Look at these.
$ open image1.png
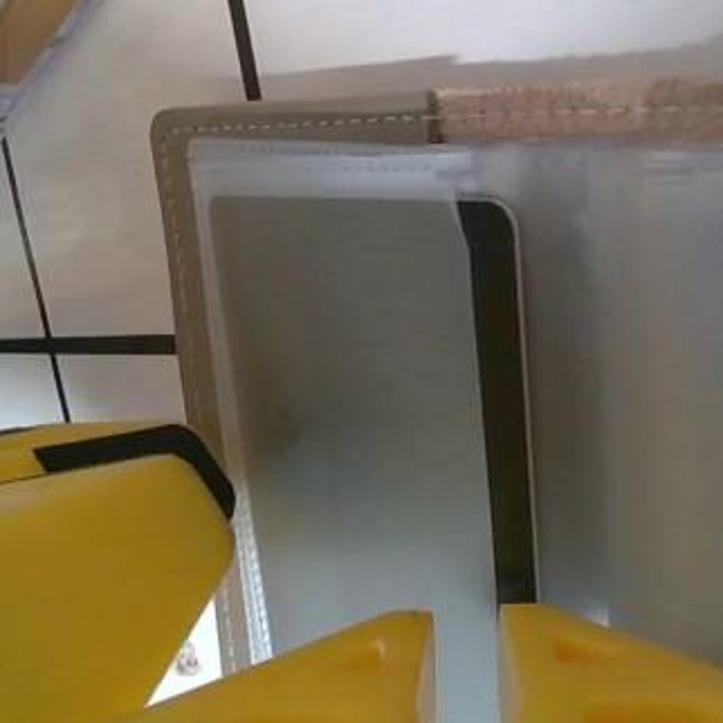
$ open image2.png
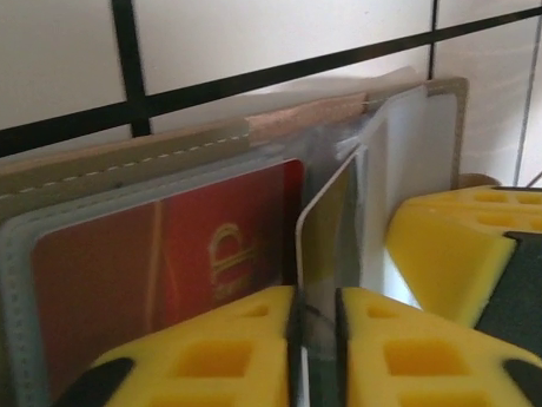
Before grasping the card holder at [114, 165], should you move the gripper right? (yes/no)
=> no
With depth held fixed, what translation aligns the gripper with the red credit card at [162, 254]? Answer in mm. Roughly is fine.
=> left 27 millimeters, up 19 millimeters
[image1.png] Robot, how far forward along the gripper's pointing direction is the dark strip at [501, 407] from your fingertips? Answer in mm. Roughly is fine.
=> 11 millimeters
